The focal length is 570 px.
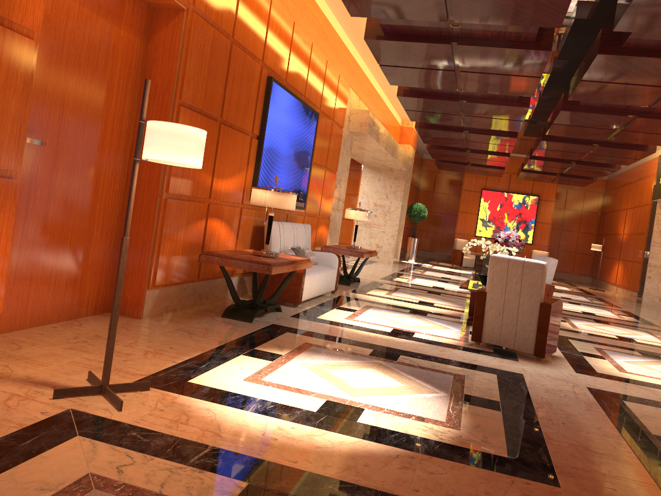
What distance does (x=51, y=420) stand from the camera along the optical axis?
2579mm

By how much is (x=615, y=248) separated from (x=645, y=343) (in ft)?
38.7

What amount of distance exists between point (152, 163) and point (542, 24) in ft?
13.1

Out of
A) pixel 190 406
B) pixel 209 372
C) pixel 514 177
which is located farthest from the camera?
pixel 514 177

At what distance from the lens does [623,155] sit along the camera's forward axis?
12233mm

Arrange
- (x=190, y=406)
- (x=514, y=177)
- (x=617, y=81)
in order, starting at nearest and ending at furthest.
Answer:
1. (x=190, y=406)
2. (x=617, y=81)
3. (x=514, y=177)

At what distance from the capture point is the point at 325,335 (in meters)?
5.28

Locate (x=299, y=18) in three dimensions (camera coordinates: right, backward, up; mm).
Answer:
(-402, -7349, 2654)

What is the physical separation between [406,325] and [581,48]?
5307 mm

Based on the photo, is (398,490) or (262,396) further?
(262,396)

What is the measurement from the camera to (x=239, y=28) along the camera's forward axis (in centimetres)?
570

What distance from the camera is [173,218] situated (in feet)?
16.5

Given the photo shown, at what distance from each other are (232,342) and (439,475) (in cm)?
229

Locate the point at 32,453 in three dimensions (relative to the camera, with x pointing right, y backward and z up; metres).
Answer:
(-1.17, -2.25, -0.90)

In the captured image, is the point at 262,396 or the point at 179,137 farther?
the point at 262,396

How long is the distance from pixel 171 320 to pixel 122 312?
0.40 metres

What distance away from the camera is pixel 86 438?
8.04ft

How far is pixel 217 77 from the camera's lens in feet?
17.7

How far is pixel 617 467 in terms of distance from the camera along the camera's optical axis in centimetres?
302

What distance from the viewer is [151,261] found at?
485 cm

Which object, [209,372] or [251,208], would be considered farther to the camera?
[251,208]

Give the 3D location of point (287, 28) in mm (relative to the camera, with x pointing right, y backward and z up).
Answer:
(-521, -6941, 2389)

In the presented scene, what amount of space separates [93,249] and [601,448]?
152 inches
